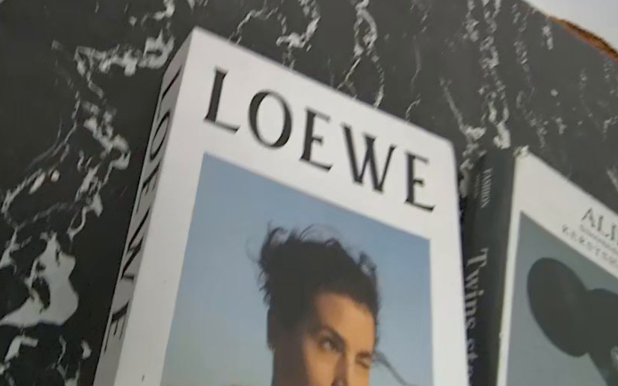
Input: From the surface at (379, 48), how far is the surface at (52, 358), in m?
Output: 0.313 m.
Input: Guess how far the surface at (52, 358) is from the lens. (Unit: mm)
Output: 204 mm.
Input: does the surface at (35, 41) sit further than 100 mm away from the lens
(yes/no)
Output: Yes.
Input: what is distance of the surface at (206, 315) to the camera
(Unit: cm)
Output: 20.6 cm.
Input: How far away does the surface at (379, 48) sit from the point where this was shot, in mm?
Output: 412 mm.
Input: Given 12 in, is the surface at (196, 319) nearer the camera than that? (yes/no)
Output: Yes.
